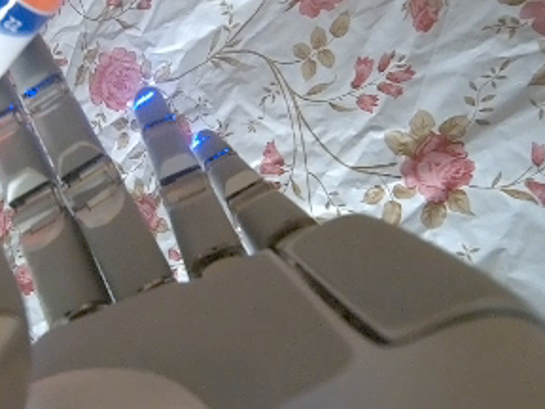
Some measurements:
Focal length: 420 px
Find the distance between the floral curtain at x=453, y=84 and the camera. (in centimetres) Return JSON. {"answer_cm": 46.1}
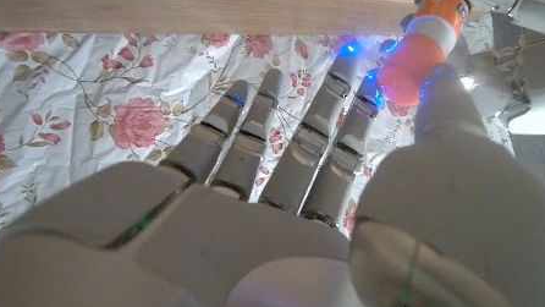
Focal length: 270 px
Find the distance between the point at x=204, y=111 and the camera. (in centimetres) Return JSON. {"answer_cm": 53.1}
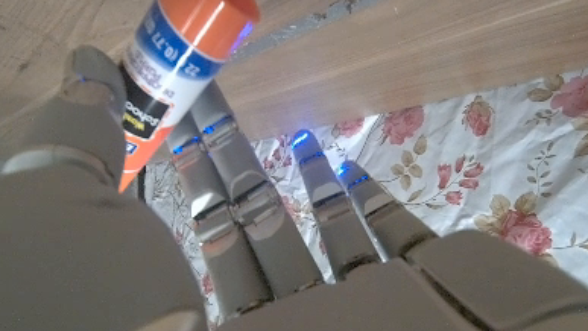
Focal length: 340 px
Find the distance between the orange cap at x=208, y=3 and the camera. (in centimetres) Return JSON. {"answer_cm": 9.6}
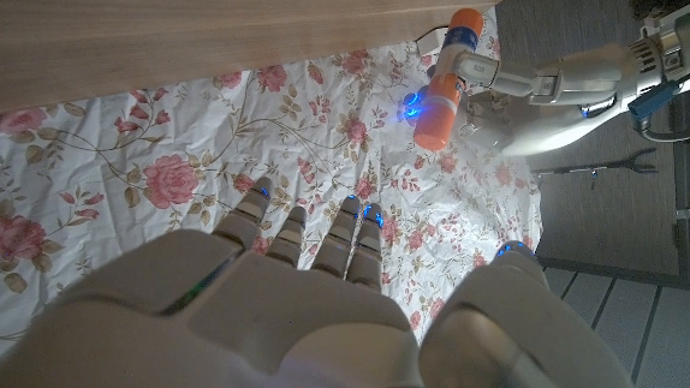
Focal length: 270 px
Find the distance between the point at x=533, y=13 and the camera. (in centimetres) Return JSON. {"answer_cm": 156.5}
